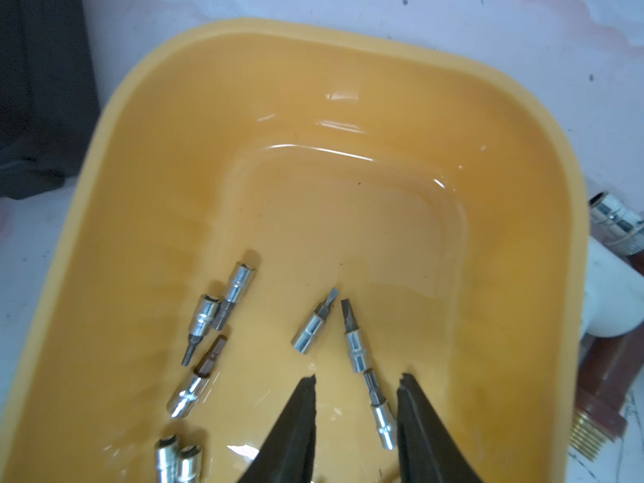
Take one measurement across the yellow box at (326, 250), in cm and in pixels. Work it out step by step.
True size ~ 16.6 cm
Opposite edges: (57, 250), (585, 250)
Size in the image = 585 - 57 = 528 px
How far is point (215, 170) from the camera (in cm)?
14.1
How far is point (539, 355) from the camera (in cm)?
8.8
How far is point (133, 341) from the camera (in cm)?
11.5
